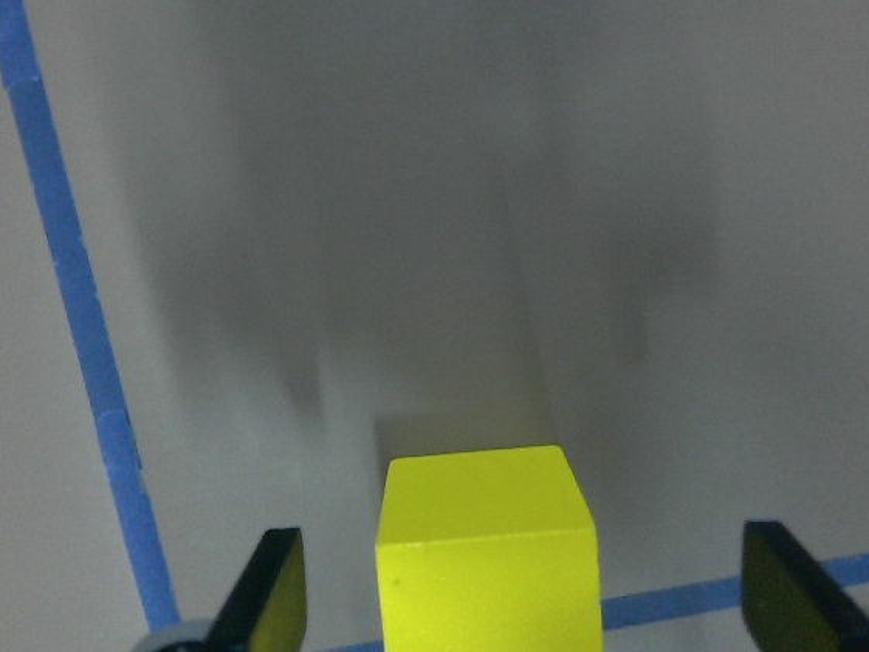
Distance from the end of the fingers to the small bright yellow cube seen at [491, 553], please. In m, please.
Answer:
0.007 m in a straight line.
